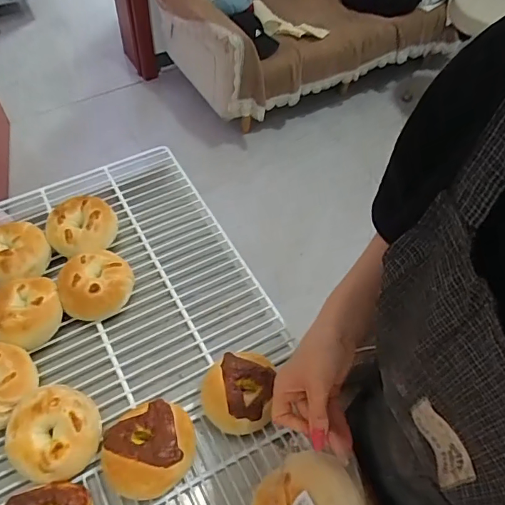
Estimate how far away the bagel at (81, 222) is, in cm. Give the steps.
Endpoints: (45, 226), (118, 226)
Actual size: about 12.1 cm
Apparent size = 118 - 45 = 73 px
Focal length: about 450 px
Distance = focal length * actual size / apparent size = 450 * 12.1 / 73 = 74.6 cm
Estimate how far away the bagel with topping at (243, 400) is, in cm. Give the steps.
Endpoints: (237, 352), (237, 436)
Actual size: about 11.1 cm
Apparent size = 436 - 352 = 84 px
Distance = focal length * actual size / apparent size = 450 * 11.1 / 84 = 59.5 cm
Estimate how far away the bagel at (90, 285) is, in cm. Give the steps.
Endpoints: (56, 284), (134, 284)
Actual size: about 12.0 cm
Apparent size = 134 - 56 = 78 px
Distance = focal length * actual size / apparent size = 450 * 12.0 / 78 = 69.2 cm
